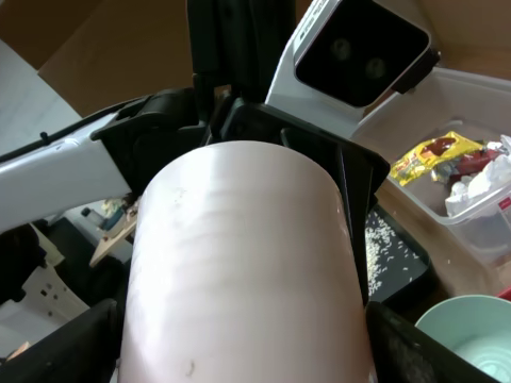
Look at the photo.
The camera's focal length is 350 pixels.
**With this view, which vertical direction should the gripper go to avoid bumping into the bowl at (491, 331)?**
up

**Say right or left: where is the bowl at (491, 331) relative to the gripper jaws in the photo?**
right

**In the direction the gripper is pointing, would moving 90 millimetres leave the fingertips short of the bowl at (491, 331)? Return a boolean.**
true

